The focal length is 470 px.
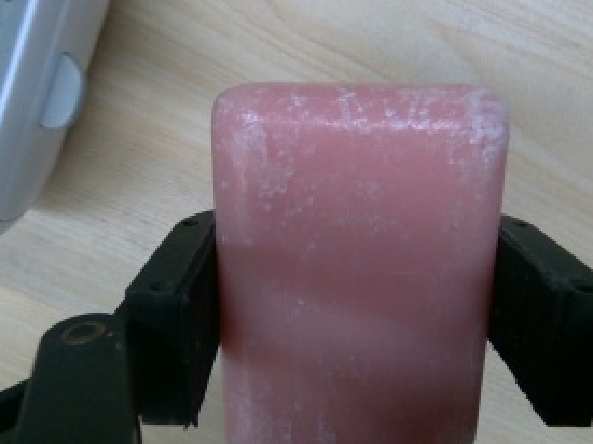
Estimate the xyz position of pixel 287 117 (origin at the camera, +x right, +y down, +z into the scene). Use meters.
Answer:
(-0.001, -0.017, 0.076)

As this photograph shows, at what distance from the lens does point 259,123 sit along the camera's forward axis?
0.076 m

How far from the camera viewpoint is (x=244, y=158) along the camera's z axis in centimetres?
7.8

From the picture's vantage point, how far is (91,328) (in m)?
0.070

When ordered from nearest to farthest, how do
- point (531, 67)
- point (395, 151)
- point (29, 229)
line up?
1. point (395, 151)
2. point (531, 67)
3. point (29, 229)

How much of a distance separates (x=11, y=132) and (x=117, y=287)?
7.4 centimetres

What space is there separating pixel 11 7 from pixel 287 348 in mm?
111

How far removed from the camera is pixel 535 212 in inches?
6.43

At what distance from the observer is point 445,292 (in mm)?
82

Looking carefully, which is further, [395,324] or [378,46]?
[378,46]

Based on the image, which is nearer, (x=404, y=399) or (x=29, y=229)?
(x=404, y=399)

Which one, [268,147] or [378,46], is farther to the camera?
[378,46]

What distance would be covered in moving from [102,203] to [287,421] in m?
0.121

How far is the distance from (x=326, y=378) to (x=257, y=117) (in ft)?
0.159

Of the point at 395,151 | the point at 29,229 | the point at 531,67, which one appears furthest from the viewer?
the point at 29,229

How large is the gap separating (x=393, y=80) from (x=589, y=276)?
0.105m

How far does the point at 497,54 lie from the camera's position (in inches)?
6.08

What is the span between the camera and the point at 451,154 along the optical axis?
0.248 ft

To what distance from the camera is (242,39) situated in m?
0.161

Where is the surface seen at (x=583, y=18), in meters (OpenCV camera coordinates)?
(0.095, -0.067, 0.150)

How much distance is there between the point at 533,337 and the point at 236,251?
5.2 centimetres

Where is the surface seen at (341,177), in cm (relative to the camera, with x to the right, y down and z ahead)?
(0.8, -0.7, 7.7)

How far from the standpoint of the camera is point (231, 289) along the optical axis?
0.085m
